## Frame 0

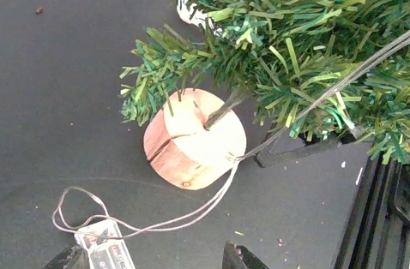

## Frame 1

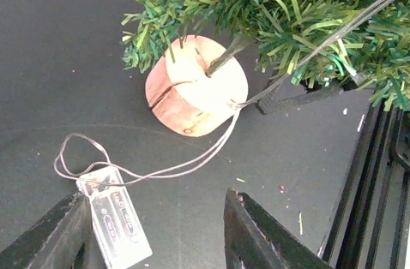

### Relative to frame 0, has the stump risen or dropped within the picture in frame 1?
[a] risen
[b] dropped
a

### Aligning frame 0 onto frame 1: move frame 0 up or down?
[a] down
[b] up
b

